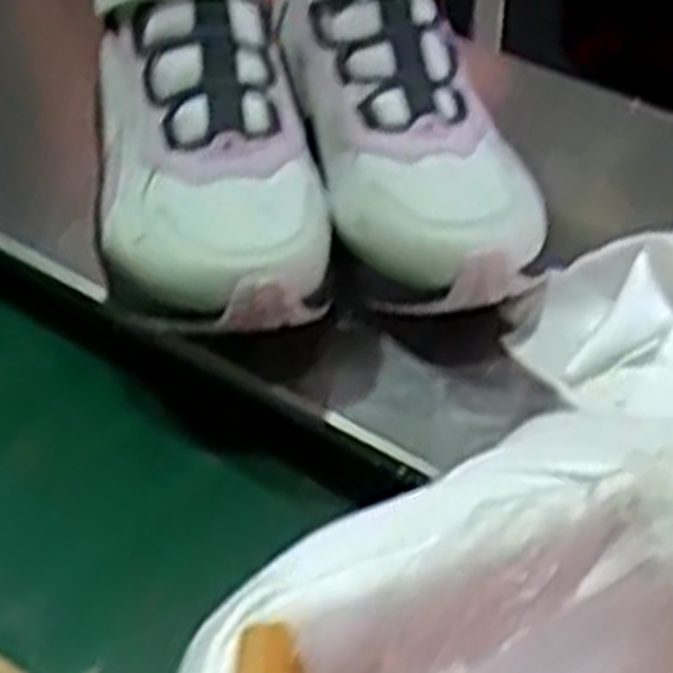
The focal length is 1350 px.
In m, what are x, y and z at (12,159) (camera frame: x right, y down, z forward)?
(-0.296, -0.162, 1.253)

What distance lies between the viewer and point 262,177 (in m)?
0.524

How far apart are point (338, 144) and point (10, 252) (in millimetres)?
158

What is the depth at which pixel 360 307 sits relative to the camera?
0.552 meters

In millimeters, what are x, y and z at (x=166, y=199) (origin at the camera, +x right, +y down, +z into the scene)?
(-65, -52, 520)

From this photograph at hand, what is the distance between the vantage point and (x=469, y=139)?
546 millimetres

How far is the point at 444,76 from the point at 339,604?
16.27 inches

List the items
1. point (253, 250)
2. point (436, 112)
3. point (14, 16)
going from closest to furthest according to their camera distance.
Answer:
point (253, 250) → point (436, 112) → point (14, 16)

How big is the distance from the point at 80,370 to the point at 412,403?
16.2 cm

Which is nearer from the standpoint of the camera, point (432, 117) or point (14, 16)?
point (432, 117)

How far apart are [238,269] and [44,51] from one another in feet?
2.491

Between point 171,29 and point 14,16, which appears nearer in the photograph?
point 171,29

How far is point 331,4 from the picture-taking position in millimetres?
551

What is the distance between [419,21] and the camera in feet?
1.826

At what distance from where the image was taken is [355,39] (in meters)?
0.549

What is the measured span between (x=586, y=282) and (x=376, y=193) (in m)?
0.094

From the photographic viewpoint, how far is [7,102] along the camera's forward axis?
122.8 cm

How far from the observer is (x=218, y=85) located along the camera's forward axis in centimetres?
53.3

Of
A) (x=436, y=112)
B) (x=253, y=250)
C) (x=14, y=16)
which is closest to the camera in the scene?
(x=253, y=250)

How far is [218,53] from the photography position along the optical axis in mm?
536

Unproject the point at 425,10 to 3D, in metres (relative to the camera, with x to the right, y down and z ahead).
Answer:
(0.037, -0.133, 0.557)
